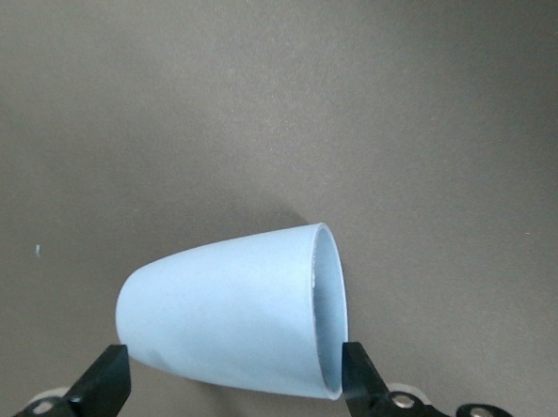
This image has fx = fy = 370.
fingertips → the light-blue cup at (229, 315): 0.03 m.
